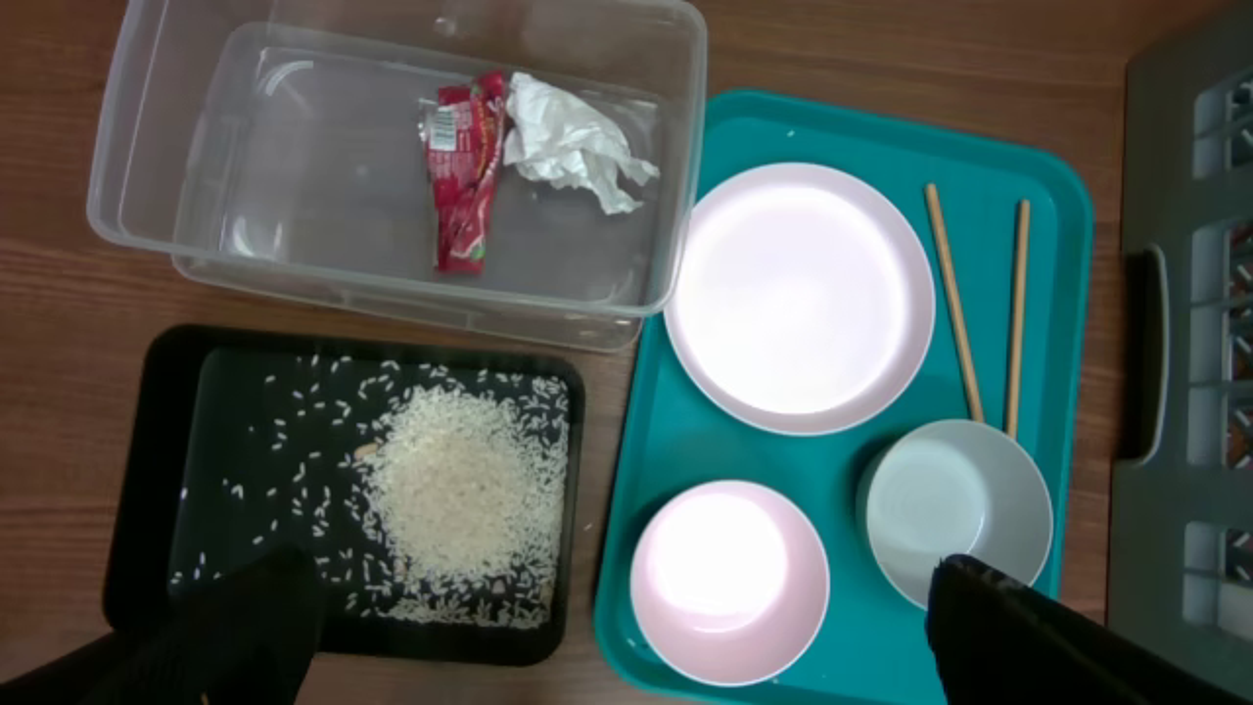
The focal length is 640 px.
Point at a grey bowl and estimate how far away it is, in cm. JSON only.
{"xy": [962, 514], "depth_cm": 43.5}
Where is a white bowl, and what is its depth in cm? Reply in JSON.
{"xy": [729, 584], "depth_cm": 41.2}
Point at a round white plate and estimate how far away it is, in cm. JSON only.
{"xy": [801, 294], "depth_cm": 44.7}
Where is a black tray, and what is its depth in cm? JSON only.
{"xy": [151, 451], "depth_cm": 39.2}
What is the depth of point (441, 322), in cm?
42.6
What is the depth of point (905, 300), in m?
0.444
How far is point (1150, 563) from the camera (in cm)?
41.2
